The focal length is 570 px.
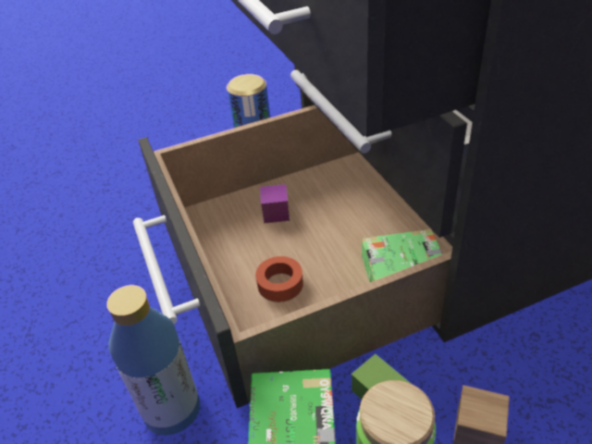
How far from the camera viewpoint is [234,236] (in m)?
0.704

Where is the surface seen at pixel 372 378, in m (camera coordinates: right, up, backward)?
(0.070, -0.145, -0.523)

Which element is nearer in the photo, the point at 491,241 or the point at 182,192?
the point at 491,241

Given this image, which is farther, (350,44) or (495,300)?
(495,300)

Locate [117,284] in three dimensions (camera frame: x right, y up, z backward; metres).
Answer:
(-0.212, -0.074, -0.675)

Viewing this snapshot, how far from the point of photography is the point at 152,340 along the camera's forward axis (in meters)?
0.451

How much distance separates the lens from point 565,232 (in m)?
0.545

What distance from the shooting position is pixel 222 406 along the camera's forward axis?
0.545 meters

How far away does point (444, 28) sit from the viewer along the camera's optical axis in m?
0.364

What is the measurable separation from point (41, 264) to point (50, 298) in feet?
0.215

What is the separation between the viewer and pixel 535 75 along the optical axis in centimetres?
39.8

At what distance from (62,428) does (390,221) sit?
0.426 metres

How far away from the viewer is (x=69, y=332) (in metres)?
0.626

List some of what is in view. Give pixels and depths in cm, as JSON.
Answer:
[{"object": "bottle", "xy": [152, 363], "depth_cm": 45.4}, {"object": "cube", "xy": [275, 203], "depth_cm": 69.7}]

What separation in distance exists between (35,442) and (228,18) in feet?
3.214

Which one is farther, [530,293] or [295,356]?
[530,293]

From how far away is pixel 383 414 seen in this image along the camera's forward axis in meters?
0.422

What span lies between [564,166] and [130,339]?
15.16 inches
